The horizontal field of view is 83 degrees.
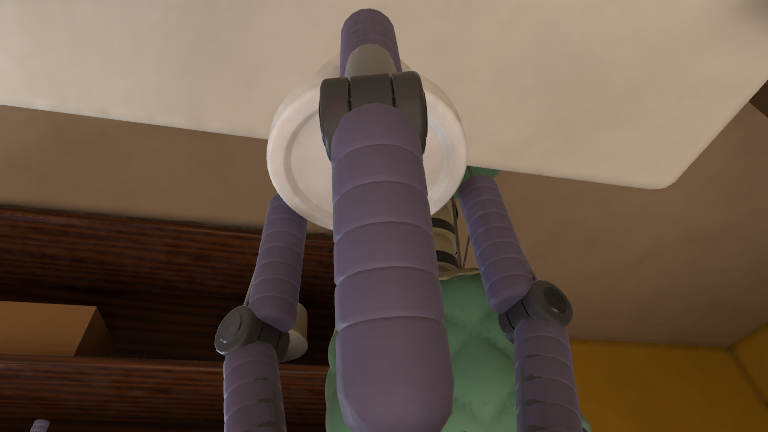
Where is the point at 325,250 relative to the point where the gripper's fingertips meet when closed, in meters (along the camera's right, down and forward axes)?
(-0.233, 0.151, 1.594)

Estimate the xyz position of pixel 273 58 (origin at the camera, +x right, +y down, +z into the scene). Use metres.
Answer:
(-0.105, -0.149, 0.408)

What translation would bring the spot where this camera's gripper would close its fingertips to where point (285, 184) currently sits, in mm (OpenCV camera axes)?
(-29, 4, 0)

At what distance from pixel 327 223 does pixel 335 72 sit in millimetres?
53

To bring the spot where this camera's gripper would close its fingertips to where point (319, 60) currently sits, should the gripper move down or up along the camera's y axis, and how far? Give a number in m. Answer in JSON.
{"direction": "up", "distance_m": 0.135}

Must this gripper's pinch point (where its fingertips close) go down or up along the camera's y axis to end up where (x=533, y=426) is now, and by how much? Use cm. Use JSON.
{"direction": "down", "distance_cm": 5.8}

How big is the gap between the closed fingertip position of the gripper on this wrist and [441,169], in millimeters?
19

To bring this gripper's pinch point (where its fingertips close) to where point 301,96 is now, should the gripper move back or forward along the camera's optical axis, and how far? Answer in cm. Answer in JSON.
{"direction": "back", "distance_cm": 2.0}

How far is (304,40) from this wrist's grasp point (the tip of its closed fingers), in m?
0.313

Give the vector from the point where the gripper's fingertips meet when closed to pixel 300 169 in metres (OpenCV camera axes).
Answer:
(-0.024, -0.001, -0.001)

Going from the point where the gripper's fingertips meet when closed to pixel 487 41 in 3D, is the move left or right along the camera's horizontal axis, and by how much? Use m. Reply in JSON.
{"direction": "right", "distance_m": 0.099}

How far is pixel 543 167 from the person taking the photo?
52.7 centimetres

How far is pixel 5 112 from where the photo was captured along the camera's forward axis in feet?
4.157

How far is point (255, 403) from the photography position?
100 millimetres

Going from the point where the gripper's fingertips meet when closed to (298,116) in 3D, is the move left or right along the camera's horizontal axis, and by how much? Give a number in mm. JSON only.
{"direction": "left", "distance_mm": 22}

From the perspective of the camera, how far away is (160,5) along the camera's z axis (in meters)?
0.369

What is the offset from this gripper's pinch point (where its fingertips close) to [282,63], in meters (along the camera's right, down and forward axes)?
(-0.096, -0.132, 0.280)

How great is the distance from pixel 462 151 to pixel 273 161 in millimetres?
55

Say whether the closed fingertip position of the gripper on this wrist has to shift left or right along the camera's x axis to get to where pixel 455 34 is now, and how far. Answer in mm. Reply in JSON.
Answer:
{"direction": "right", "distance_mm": 68}
